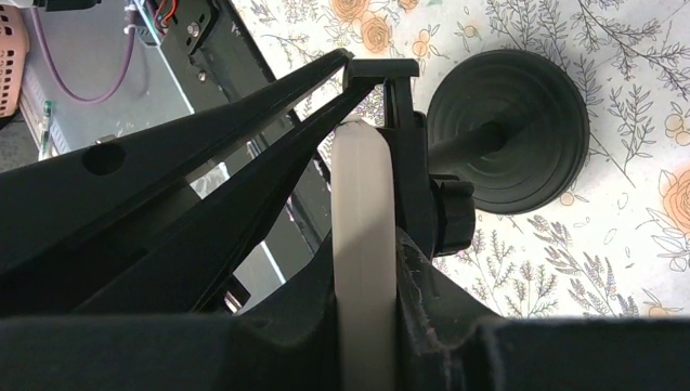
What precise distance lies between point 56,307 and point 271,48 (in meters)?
0.374

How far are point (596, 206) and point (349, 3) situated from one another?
24.3 cm

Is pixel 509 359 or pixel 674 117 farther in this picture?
pixel 674 117

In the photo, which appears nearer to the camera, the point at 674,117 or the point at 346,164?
the point at 346,164

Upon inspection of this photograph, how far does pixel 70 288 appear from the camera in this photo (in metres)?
0.112

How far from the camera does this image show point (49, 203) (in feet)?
0.354

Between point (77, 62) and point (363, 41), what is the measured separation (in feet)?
1.776

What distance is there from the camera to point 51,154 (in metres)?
0.858

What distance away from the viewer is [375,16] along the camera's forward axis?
36.4 cm

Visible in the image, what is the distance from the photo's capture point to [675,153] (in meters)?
0.253

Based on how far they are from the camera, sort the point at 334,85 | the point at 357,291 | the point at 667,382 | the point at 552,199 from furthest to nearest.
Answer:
the point at 334,85 > the point at 552,199 > the point at 357,291 > the point at 667,382

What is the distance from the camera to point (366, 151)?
0.093 metres

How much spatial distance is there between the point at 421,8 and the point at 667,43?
16.3cm

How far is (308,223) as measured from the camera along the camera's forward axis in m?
0.464

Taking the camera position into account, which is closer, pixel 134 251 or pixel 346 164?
pixel 346 164

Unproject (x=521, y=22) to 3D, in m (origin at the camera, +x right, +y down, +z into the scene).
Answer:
(0.115, -0.113, 0.292)

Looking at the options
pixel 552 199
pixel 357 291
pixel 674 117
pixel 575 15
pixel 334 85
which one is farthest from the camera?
pixel 334 85

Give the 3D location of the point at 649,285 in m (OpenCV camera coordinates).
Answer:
(0.189, 0.056, 0.279)

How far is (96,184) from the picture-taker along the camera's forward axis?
0.379ft

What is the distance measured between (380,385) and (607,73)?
0.257 m

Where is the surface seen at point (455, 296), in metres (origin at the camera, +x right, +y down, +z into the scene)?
(0.021, 0.019, 0.086)

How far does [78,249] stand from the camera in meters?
0.111

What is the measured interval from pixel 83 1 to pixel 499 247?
43.4cm
